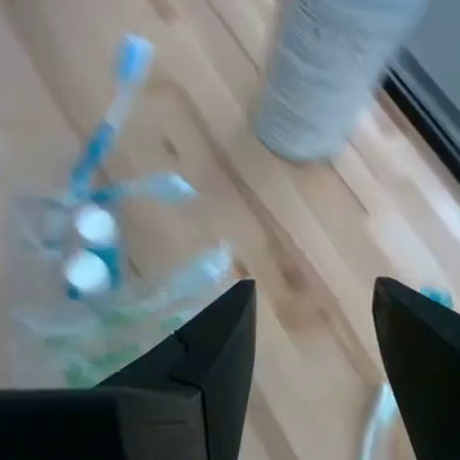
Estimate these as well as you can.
The left/right gap between the gripper fingers and the station at (85, 278) measures 13 cm to the left.
Depth-wise, along the approach, the station at (85, 278) lies in front of the fingers by 13 cm.
